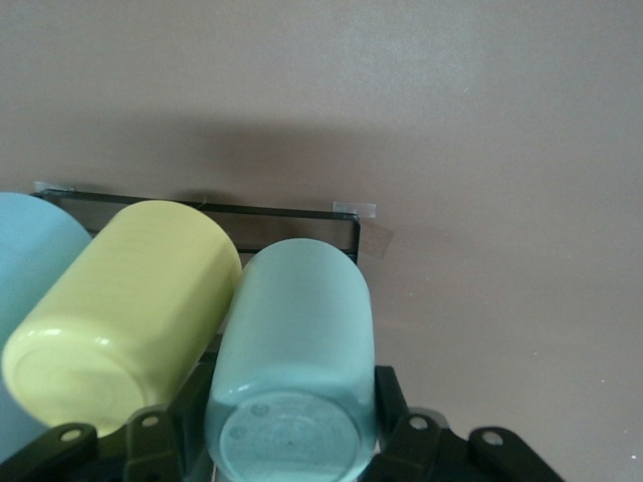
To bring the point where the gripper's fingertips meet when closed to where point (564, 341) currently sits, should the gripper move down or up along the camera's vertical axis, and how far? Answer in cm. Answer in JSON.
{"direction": "down", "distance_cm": 2.2}

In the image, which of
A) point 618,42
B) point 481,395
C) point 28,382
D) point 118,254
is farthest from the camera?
point 481,395

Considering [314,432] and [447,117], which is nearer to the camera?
[314,432]

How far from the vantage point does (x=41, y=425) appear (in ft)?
0.591

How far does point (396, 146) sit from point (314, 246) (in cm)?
10.4

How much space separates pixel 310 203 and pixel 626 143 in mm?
216

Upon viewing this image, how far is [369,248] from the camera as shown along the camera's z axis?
11.32 inches

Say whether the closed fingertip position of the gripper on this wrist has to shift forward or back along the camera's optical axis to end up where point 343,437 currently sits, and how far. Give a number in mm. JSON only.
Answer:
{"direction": "back", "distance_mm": 32}

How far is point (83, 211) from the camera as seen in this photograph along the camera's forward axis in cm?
27.6

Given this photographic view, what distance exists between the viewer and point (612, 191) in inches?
10.65

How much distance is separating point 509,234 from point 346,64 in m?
0.166

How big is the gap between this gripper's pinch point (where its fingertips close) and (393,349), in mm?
173

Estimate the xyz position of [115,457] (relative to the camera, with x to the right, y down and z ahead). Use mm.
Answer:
(-56, 58, 103)

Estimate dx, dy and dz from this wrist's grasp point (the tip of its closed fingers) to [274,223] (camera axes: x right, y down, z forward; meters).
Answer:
(-0.024, -0.073, 0.115)

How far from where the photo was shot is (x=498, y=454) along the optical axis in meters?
0.097

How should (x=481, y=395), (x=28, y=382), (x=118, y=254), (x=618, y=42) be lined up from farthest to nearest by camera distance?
(x=481, y=395) → (x=618, y=42) → (x=118, y=254) → (x=28, y=382)

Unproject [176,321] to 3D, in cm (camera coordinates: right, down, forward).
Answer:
(-5.4, 2.9, 14.3)

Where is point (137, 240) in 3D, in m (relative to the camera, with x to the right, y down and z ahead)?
(-0.075, -0.001, 0.155)

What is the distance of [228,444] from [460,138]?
0.225 metres

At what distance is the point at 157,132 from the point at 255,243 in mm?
100

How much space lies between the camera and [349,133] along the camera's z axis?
25.8 cm

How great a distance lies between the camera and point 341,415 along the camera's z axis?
13.0cm

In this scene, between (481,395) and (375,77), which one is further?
(481,395)

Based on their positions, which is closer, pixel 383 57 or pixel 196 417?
pixel 196 417

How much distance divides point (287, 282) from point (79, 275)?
80 millimetres

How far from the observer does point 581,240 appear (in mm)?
284

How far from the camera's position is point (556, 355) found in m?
0.321
